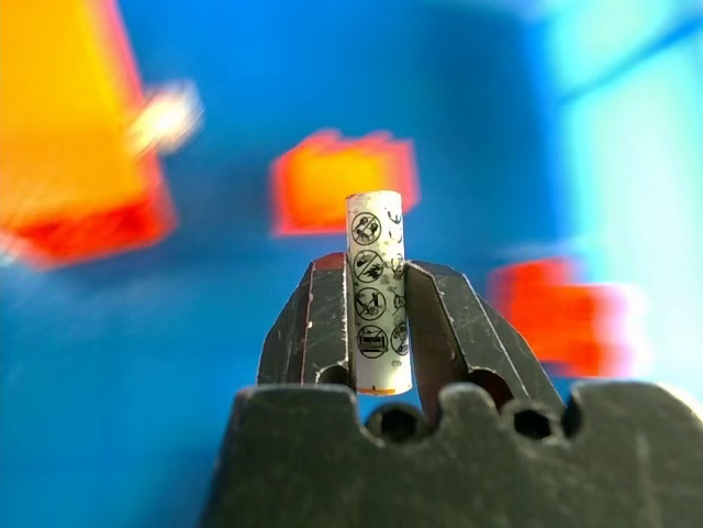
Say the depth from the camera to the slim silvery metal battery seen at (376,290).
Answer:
102 millimeters from the camera.
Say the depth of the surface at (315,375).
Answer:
63 millimeters from the camera.
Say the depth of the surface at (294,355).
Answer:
67 millimeters from the camera.
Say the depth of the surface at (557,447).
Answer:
53 millimeters from the camera.
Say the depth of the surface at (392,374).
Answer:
103 millimeters from the camera.
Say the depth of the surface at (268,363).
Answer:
71 millimeters from the camera.
